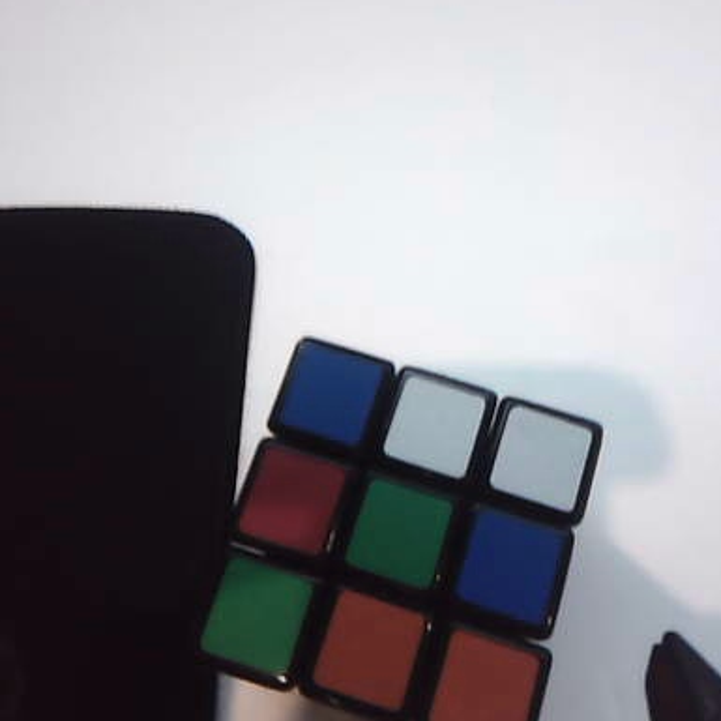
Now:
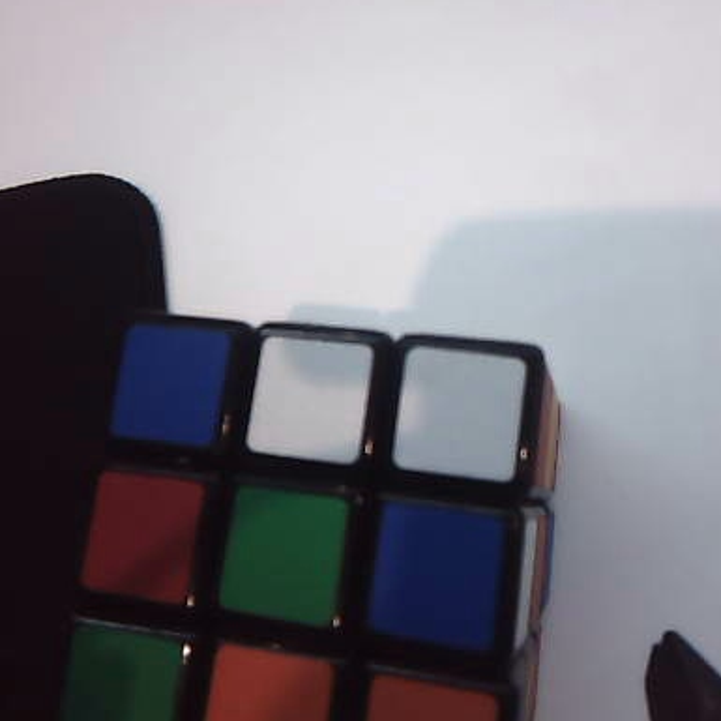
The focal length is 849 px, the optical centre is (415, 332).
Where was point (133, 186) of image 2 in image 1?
[242, 234]
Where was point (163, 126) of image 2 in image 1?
[276, 192]
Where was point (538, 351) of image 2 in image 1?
[600, 427]
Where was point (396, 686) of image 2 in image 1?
[468, 640]
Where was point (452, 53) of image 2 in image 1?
[518, 195]
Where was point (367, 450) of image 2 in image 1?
[472, 471]
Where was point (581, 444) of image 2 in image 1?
hidden
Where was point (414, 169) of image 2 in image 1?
[474, 275]
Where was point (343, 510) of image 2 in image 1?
[448, 510]
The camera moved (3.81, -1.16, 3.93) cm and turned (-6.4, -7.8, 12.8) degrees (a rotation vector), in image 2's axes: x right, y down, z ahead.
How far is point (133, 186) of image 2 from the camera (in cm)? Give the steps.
Same point in image 1: (242, 234)
Lens distortion: small
Without the rotation = (242, 234) rotated by (6.4, 7.8, -12.8) degrees = (329, 168)
Disparity in x = 329 - 133 = 196 px
Pixels from centre = 329 - 415 = -86 px
Depth = (focal length · move right - pixels from centre · move ahead) / disparity = (849 · 3.81 - (-86) · 3.93) / 196 = (3234.69 - (-337.98)) / 196 = 3572.67 / 196 = 18.2 cm
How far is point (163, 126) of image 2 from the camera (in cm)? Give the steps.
Same point in image 1: (276, 192)
Lens distortion: small
Without the rotation = (276, 192) rotated by (6.4, 7.8, -12.8) degrees = (352, 118)
Disparity in x = 352 - 163 = 189 px
Pixels from centre = 352 - 415 = -63 px
Depth = (focal length · move right - pixels from centre · move ahead) / disparity = (849 · 3.81 - (-63) · 3.93) / 189 = (3234.69 - (-247.59)) / 189 = 3482.28 / 189 = 18.4 cm
